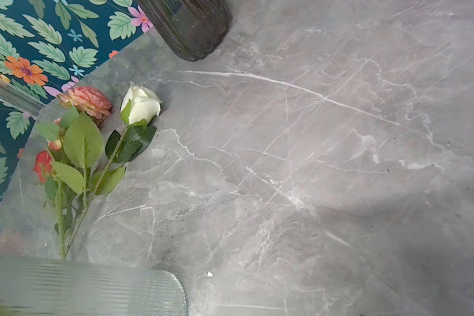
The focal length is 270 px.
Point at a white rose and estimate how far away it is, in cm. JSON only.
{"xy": [145, 101], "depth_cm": 36.9}
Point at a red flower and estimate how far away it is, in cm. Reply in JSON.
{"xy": [41, 169], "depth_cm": 45.0}
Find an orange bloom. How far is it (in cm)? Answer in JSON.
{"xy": [31, 73], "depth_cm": 68.6}
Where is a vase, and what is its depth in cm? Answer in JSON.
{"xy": [182, 3], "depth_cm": 33.3}
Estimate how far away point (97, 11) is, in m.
0.56
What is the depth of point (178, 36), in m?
0.37
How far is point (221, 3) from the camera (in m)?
0.37
